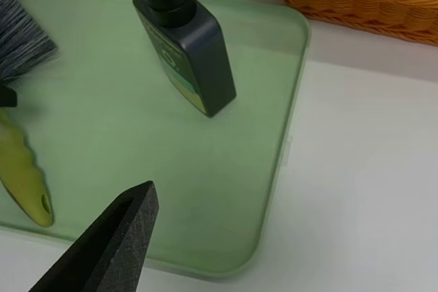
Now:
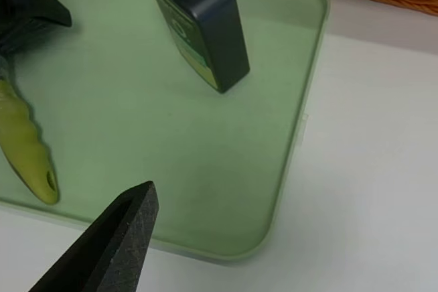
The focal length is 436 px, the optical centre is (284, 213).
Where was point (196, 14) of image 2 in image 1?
[185, 45]
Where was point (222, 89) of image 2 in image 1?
[209, 113]
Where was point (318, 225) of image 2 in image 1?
[304, 241]
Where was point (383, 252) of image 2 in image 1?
[366, 266]
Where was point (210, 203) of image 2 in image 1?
[200, 223]
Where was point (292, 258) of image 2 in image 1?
[280, 273]
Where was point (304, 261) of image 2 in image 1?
[291, 276]
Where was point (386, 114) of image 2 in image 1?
[366, 135]
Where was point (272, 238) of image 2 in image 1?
[260, 255]
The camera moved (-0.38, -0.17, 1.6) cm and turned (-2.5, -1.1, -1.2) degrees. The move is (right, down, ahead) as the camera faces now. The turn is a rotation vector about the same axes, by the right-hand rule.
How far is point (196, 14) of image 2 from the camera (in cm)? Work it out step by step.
In image 1: (185, 45)
Lens distortion: small
Without the rotation = (185, 45) rotated by (2.5, 1.1, 1.2) degrees = (196, 22)
Shift in y = 22 − 14 = 8 px, too small to triangulate
Depth ≈ 28.2 cm
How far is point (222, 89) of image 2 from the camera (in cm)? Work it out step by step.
In image 1: (209, 113)
Lens distortion: small
Without the rotation = (209, 113) rotated by (2.5, 1.1, 1.2) degrees = (219, 92)
Shift in x = 219 − 222 = -3 px, too small to triangulate
Depth ≈ 36.8 cm
